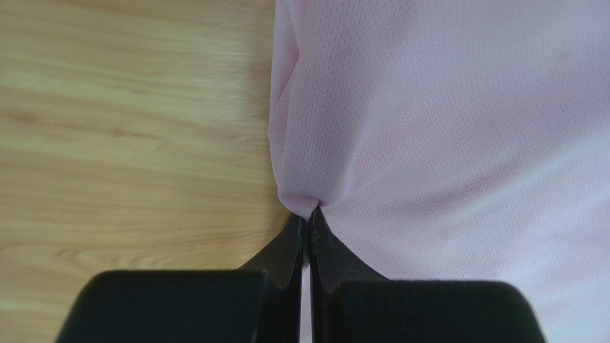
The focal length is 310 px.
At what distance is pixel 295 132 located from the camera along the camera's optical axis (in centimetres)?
12.7

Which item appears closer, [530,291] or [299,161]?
[299,161]

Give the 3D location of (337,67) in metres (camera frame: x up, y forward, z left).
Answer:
(0.042, 0.120, -0.011)

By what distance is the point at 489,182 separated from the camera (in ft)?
0.485

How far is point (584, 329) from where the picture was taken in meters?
0.208

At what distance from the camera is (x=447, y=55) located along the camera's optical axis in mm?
124

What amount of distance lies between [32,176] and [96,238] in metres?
0.042

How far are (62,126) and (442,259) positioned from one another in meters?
0.202

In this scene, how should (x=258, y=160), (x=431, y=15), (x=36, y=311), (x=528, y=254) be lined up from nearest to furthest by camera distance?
(x=431, y=15)
(x=258, y=160)
(x=528, y=254)
(x=36, y=311)

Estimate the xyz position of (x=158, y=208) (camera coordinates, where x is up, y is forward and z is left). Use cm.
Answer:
(-1.7, 15.8, 7.7)

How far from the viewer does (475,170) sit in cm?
14.5

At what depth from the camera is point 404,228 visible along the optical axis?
0.163 m

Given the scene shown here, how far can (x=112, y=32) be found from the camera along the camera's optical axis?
0.117 meters

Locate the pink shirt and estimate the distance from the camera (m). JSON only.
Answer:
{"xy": [443, 128], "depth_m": 0.138}

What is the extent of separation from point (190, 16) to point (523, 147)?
15.2cm

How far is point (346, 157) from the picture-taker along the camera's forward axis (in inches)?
5.42

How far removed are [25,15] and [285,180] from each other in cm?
11.6

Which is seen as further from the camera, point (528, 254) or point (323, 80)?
point (528, 254)
